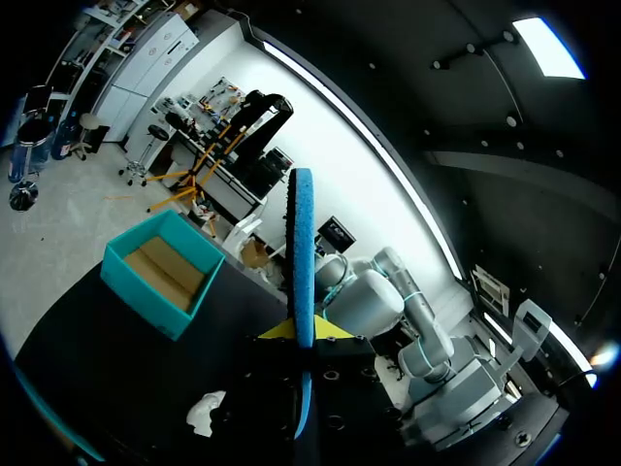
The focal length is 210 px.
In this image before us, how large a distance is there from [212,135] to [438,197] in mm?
3620

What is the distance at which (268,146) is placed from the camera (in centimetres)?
281.0

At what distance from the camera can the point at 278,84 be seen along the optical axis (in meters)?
2.521

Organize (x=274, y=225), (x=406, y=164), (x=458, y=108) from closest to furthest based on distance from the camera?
(x=458, y=108) < (x=406, y=164) < (x=274, y=225)

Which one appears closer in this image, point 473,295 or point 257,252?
point 257,252

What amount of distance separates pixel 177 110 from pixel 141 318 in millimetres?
3078

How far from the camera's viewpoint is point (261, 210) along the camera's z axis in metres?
3.147

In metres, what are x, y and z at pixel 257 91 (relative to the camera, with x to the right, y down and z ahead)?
(-0.631, -1.792, 1.997)

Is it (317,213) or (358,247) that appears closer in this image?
(317,213)

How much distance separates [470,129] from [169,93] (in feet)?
14.817

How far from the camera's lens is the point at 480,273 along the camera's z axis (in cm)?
246.8

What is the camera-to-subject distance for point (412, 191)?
290.0cm

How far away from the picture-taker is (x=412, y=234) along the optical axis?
3594 millimetres

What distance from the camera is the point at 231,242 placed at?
241.3cm

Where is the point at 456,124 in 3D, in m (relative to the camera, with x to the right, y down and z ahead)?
(1.906, -1.461, 1.835)

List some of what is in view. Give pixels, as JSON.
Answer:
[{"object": "blue insole", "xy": [302, 252]}]

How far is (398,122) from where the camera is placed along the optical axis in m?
2.524

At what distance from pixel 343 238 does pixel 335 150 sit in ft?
4.657
